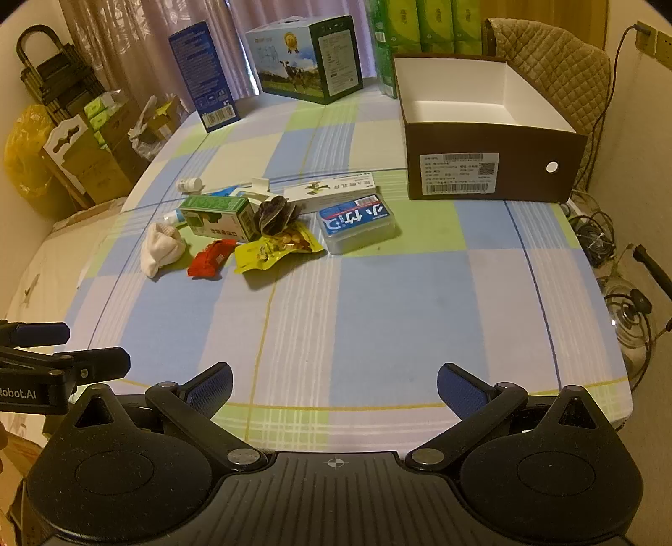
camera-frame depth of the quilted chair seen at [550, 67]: 21 in.
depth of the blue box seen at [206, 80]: 22 in.
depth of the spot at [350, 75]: 24 in.
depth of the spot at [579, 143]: 11 in.
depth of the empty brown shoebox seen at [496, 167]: 13 in.
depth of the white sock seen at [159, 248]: 15 in.
